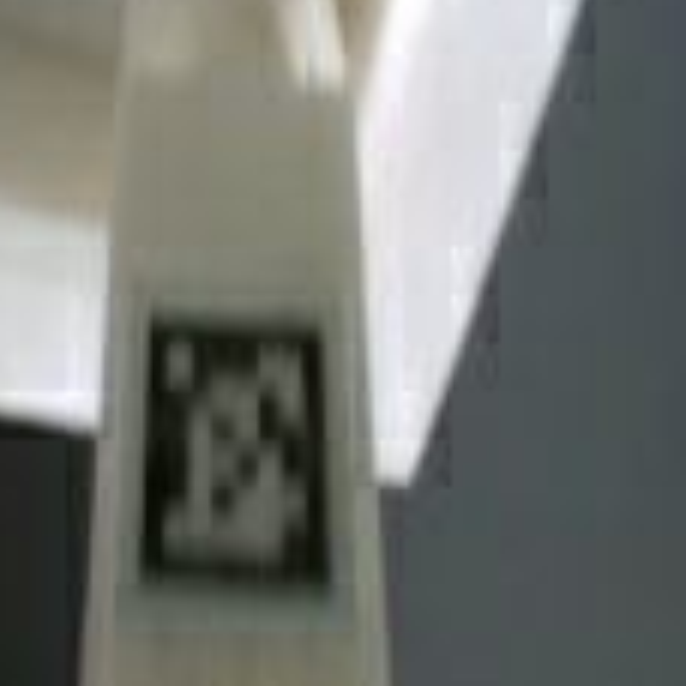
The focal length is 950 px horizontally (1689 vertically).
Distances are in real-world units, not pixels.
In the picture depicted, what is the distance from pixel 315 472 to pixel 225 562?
12mm

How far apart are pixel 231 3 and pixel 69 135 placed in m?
0.038

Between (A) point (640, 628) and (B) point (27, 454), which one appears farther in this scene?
(A) point (640, 628)

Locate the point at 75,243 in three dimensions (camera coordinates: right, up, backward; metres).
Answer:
(-0.042, 0.009, -0.145)

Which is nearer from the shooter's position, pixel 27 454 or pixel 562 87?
pixel 562 87

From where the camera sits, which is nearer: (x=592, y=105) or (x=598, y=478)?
(x=592, y=105)

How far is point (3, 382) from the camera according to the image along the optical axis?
0.154m

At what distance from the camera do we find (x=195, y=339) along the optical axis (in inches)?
4.18

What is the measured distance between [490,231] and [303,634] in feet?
0.228

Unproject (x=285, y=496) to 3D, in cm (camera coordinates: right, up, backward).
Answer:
(-0.6, -0.9, -10.2)

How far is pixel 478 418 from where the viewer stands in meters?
0.218

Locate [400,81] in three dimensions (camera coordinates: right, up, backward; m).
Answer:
(0.008, 0.021, -0.140)

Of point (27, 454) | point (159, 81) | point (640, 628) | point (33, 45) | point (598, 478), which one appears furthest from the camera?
point (640, 628)

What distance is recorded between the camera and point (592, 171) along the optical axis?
0.192 m

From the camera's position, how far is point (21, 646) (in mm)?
233

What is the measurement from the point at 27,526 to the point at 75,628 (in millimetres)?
24

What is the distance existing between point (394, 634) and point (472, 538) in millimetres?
27

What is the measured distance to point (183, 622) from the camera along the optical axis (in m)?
0.095

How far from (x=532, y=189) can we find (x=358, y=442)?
96 millimetres

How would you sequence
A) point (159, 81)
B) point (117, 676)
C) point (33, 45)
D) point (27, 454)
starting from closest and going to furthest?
point (117, 676) < point (159, 81) < point (33, 45) < point (27, 454)

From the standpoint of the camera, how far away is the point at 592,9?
176 millimetres

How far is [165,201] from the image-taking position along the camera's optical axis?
11.1cm

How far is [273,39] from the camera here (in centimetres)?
12.9
